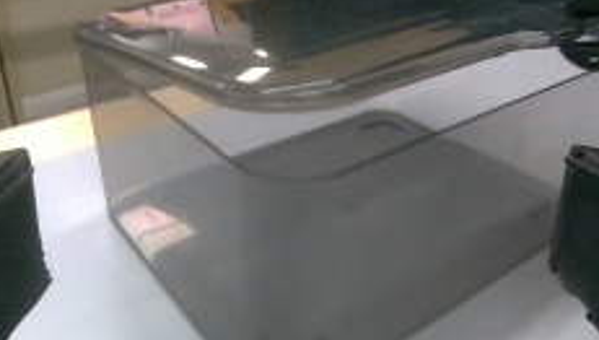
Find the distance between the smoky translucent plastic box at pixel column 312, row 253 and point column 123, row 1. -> 148 centimeters
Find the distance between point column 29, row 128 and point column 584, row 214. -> 41 centimeters
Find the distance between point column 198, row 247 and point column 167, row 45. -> 8 centimeters
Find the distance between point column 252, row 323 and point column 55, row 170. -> 20 centimeters
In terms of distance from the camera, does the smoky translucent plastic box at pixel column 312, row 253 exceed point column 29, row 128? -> nope
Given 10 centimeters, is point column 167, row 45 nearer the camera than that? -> nope
